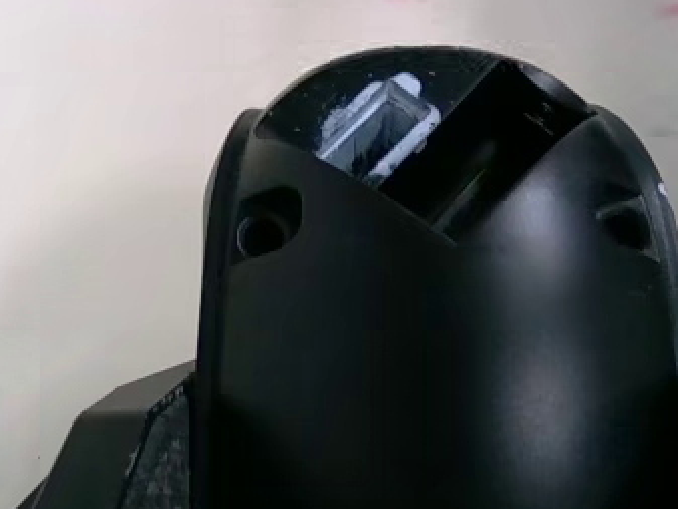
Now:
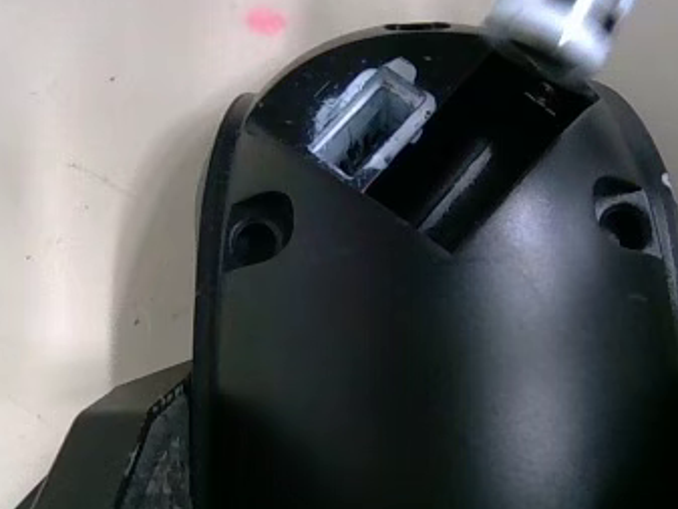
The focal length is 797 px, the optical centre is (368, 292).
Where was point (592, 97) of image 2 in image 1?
[589, 112]
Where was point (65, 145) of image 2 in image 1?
hidden
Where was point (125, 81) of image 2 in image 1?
hidden
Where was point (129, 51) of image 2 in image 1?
hidden
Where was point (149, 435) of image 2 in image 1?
on the gripper
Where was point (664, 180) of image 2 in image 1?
on the gripper
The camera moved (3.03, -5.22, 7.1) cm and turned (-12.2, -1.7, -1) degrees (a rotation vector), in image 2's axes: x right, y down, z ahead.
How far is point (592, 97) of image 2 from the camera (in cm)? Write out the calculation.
Same point in image 1: (589, 112)
Lens distortion: small
Corrected for the turn = (589, 112) rotated by (12.2, 1.7, 1) degrees = (638, -76)
Parallax in y = -76 - 97 = -173 px
Pixels from centre = -76 - 292 = -368 px
Depth = (focal length * move down - pixels from centre * move ahead) / parallax = (797 * (-5.22) - (-368) * 7.1) / (-173) = (-4160.34 - (-2612.8)) / (-173) = -1547.54 / (-173) = 8.9 cm
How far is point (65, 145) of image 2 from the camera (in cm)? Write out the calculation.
Same point in image 1: hidden, so can't triangulate
Estimated depth: about 11.7 cm
